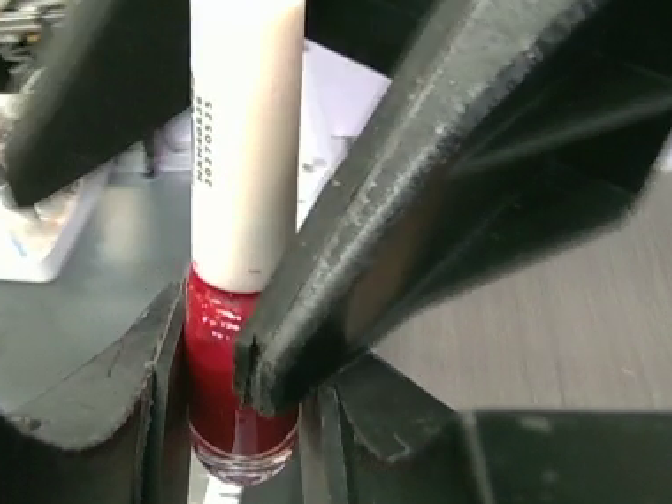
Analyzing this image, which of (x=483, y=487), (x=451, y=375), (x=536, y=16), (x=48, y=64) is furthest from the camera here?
(x=451, y=375)

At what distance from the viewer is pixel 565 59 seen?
88 millimetres

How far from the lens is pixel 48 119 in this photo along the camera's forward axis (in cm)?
9.9

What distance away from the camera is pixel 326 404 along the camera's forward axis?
88 millimetres

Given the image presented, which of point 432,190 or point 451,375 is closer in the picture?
point 432,190

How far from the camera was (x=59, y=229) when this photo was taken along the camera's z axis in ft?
2.46

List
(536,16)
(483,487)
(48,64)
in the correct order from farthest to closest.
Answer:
(48,64) > (536,16) > (483,487)

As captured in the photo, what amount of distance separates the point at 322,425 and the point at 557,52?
50mm

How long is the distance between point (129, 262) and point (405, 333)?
0.32 meters

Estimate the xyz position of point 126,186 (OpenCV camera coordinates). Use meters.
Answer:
(-0.268, -0.084, 0.860)

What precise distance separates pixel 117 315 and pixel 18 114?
2.104 feet

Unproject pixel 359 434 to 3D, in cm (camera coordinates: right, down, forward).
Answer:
(0.2, 1.9, 7.3)

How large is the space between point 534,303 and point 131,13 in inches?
24.59

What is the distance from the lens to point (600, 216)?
0.12 m

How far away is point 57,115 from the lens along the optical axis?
10.0 cm

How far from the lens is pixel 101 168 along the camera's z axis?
0.372ft

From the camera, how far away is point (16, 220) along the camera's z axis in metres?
0.70

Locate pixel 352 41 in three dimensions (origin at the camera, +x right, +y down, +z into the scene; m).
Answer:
(0.003, -0.045, 0.147)

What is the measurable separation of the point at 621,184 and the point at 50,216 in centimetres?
73.3

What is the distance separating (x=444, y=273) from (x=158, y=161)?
0.82 meters

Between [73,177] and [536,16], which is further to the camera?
[73,177]

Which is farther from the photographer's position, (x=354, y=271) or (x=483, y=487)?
(x=354, y=271)

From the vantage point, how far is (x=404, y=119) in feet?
0.26
